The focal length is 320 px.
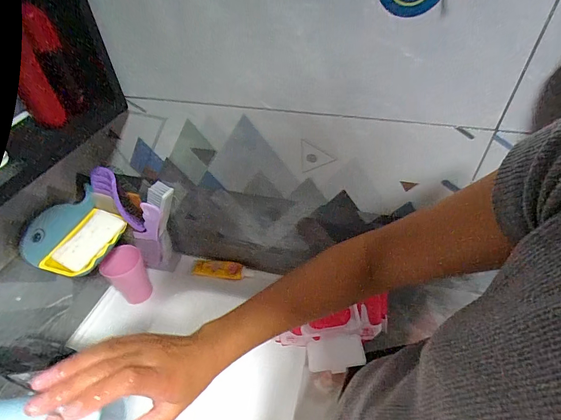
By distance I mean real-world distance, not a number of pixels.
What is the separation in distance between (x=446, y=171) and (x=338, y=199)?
0.483 feet

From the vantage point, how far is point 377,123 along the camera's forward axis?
0.383 metres

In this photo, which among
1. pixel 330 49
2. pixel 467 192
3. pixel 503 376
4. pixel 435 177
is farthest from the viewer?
pixel 435 177

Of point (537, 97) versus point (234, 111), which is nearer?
point (537, 97)

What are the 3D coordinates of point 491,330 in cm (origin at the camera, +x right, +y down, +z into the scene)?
(13.7, 7.8, 20.8)

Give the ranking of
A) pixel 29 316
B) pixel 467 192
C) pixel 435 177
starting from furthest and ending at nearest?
pixel 29 316 > pixel 435 177 > pixel 467 192

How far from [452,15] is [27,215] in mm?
563

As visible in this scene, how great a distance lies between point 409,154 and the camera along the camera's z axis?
40.0cm

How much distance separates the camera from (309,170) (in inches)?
18.01

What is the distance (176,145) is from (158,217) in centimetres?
12.4

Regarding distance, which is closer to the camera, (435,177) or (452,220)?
(452,220)

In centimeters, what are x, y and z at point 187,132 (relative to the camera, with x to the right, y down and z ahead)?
(-13.5, -11.4, 46.8)

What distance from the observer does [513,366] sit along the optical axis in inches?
7.24

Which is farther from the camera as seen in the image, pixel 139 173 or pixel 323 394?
pixel 139 173

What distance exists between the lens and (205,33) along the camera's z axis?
15.26 inches

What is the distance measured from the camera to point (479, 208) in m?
0.289

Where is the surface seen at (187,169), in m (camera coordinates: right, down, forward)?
(-0.151, -0.066, 0.523)

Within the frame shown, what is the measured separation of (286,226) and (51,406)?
15.07 inches

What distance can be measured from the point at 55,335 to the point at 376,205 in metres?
0.547

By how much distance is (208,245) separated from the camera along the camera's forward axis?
2.114 ft

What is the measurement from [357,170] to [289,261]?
0.254 m

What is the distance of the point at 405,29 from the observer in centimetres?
30.6

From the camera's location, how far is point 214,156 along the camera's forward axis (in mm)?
487
